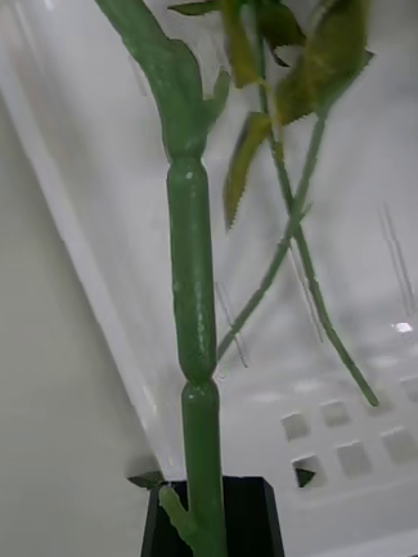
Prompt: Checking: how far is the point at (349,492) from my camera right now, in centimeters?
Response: Roughly 26.0 centimetres.

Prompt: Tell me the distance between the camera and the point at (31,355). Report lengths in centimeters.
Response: 33.8 centimetres, roughly.

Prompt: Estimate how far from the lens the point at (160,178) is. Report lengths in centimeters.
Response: The point at (160,178) sits about 29.6 centimetres away.

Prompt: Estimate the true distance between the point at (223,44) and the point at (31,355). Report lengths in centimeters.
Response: Somewhere around 23.0 centimetres.

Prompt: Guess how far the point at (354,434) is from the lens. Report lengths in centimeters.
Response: Roughly 29.3 centimetres from the viewpoint.

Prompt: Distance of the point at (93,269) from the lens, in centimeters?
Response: 28.0 centimetres or so.

